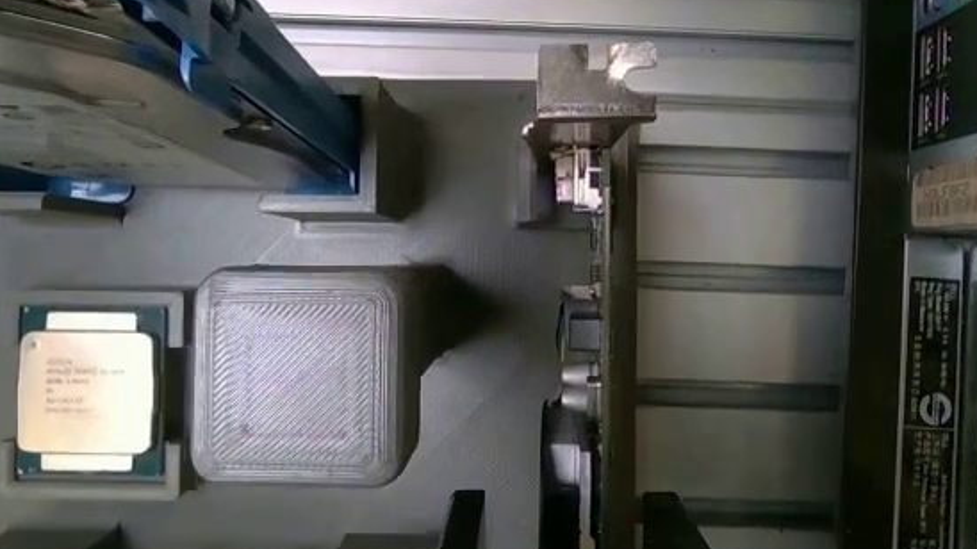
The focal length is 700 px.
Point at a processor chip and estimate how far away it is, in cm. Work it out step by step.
Pixel: (86, 389)
Opposite edges: (18, 395), (153, 400)
Span in pixels = sqrt((153 - 18)**2 + (400 - 395)**2) = 135 px
Actual span ~ 4.2 cm
Distance = focal length * actual span / span in pixels = 700 * 4.2 / 135 = 21.8 cm
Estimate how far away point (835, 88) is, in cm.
23.9
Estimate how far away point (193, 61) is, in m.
0.102
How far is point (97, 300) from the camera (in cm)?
22.1
